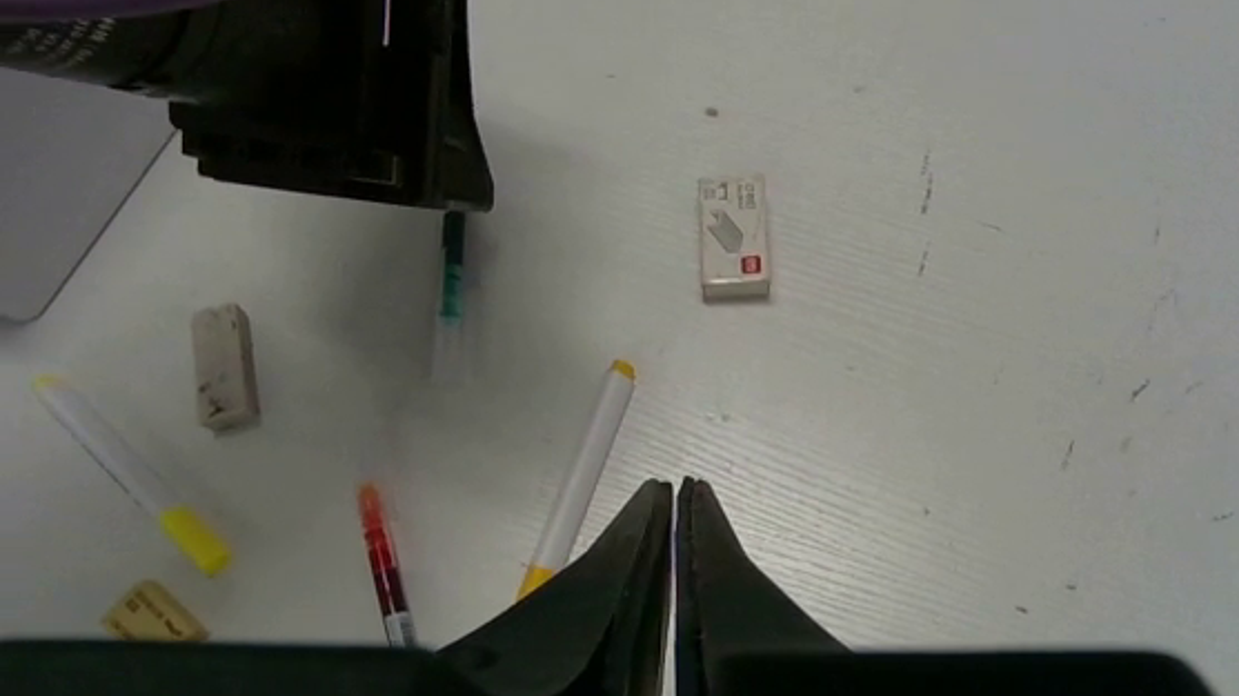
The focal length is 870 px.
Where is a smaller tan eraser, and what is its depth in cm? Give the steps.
Position in the image: (225, 368)
Endpoints: (197, 370), (255, 364)
Size in the image = sqrt((255 - 197)**2 + (370 - 364)**2) = 58 px
Real size ~ 2.3 cm
Distance = focal length * real size / size in the image = 870 * 2.3 / 58 = 34.5 cm
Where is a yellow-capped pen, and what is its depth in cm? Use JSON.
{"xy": [181, 523], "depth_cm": 34.9}
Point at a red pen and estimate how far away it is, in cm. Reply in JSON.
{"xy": [397, 619], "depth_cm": 33.6}
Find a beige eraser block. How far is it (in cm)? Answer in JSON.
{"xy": [145, 614], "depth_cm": 33.2}
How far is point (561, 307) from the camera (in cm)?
38.9
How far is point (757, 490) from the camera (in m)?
0.36
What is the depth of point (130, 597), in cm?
33.5
